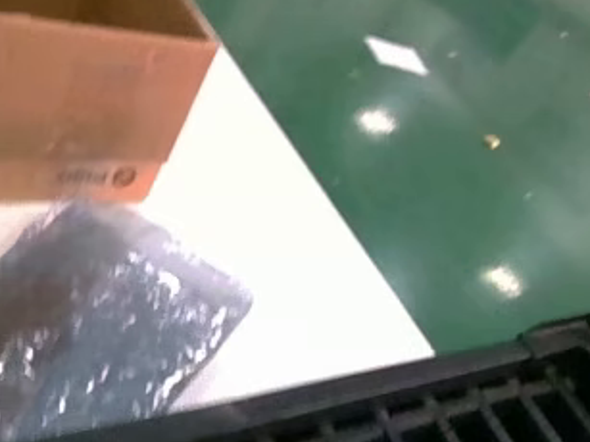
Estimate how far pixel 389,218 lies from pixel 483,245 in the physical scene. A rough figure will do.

Around 0.33 m

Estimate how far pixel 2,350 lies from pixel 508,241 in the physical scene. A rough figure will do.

Around 2.10 m

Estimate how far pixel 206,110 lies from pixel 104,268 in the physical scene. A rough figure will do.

Around 0.29 m

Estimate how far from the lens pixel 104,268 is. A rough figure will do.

Around 0.54 m

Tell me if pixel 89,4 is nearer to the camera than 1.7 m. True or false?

True

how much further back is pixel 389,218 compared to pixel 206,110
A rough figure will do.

Around 1.42 m

